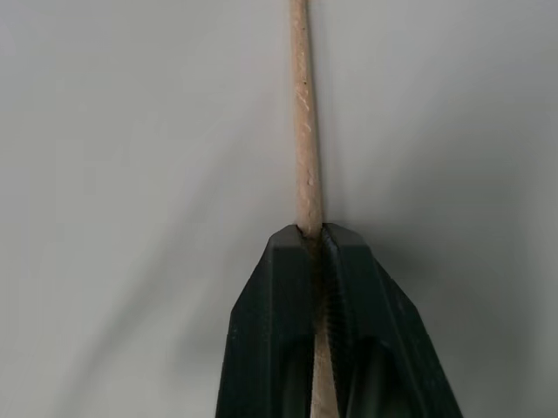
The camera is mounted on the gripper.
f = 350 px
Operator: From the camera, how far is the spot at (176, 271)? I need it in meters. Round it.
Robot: roughly 0.10m
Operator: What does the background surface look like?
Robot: Plain, smooth and light grey
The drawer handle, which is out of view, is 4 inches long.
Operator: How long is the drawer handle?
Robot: 4 inches
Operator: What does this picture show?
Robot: A dark gripper is holding a thin, light-brown stick that looks like wood, above a plain grey surface.
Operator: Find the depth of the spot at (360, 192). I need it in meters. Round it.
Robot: roughly 0.10m
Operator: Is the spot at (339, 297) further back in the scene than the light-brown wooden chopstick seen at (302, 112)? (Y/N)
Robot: N
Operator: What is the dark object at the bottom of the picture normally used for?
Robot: Gripping and holding things
